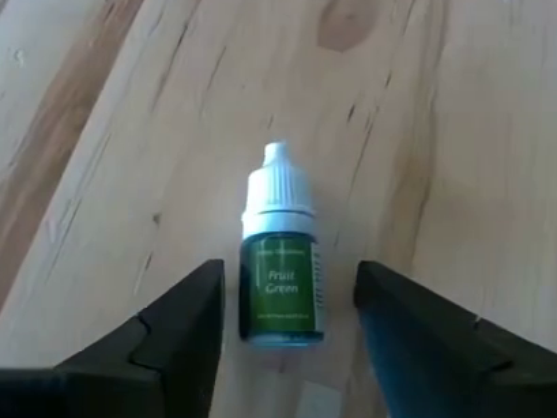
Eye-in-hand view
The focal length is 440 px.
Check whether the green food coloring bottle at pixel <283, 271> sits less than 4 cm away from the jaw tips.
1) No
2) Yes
2) Yes

